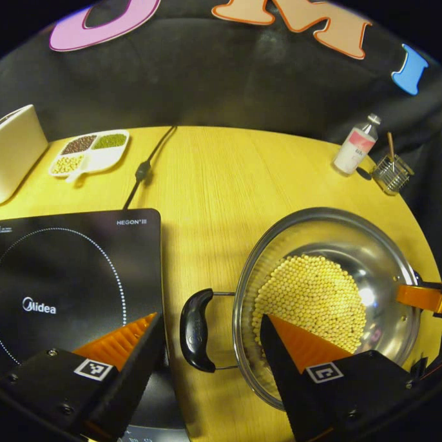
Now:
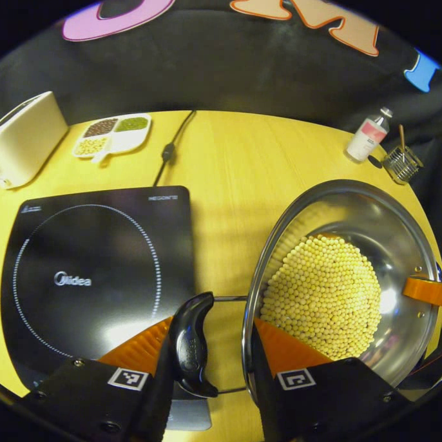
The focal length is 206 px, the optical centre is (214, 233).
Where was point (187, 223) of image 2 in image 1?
[157, 247]
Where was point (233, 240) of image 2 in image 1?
[210, 261]
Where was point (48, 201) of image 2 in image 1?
[18, 223]
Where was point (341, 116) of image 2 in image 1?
[327, 127]
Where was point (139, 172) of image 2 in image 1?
[112, 193]
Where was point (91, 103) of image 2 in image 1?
[71, 118]
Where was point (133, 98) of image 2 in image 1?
[113, 113]
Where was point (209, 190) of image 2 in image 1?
[184, 211]
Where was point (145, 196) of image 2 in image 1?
[114, 220]
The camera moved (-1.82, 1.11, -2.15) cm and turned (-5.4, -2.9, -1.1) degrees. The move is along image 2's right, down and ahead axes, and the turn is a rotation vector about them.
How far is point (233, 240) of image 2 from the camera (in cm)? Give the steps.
Same point in image 1: (210, 261)
Lens distortion: too large to triangulate
Depth ~ 26.9 cm
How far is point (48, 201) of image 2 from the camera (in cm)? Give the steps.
Same point in image 1: (18, 223)
Lens distortion: too large to triangulate
Depth ~ 22.1 cm
